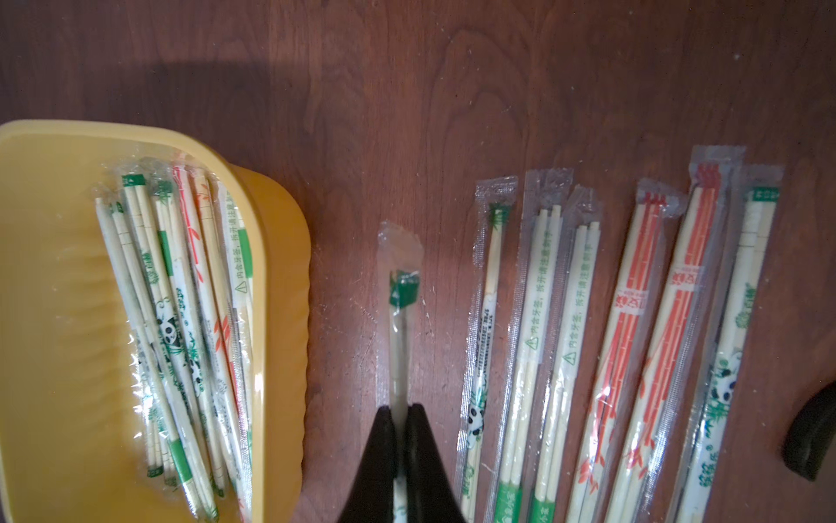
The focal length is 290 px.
from the fingertips, is the yellow tray near (289, 271) under 6 centimeters away

no

